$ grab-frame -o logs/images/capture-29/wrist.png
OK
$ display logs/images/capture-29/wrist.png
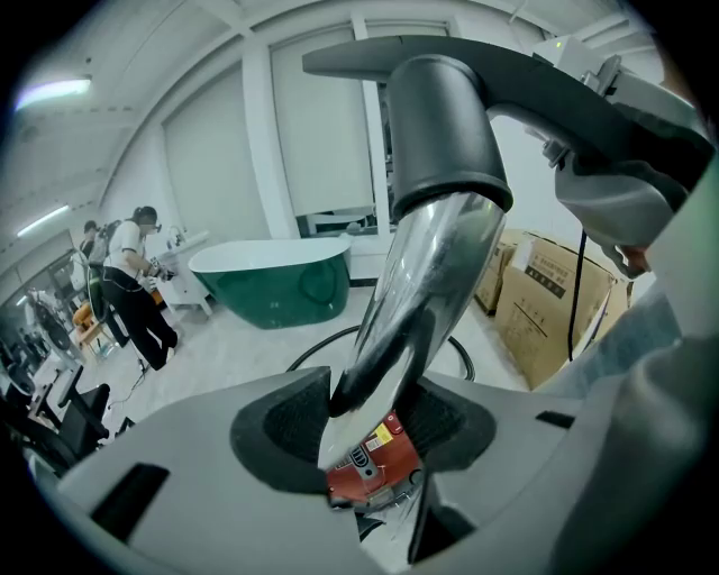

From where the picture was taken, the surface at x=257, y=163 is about 4 feet away.
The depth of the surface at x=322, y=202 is 5 feet.
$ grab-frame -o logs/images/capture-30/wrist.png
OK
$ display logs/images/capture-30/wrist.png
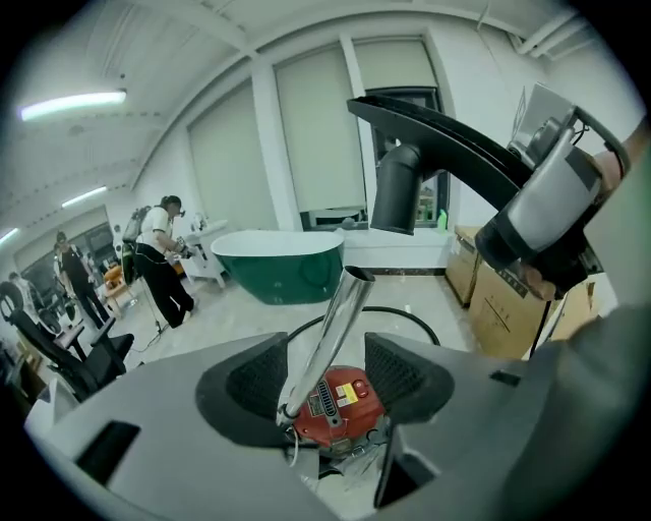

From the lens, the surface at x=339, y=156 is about 4 feet away.
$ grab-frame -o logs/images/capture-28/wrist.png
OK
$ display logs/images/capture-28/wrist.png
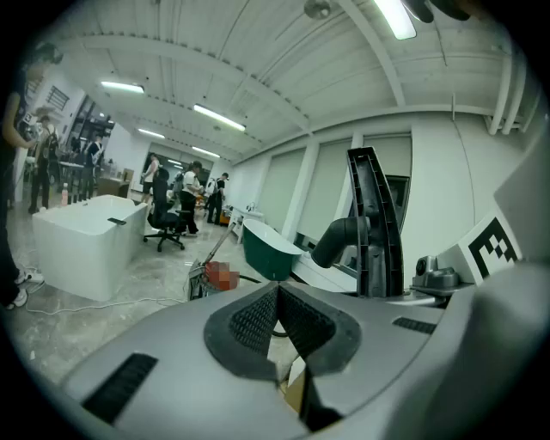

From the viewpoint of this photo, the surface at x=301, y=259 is 6 feet away.
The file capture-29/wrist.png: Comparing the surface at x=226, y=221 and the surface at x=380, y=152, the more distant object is the surface at x=226, y=221.
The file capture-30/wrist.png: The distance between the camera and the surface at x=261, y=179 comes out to 5 feet.
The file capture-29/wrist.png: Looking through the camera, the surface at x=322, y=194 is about 5 feet away.
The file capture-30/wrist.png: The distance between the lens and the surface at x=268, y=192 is 6 feet.
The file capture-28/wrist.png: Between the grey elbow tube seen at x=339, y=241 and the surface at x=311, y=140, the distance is 9 feet.
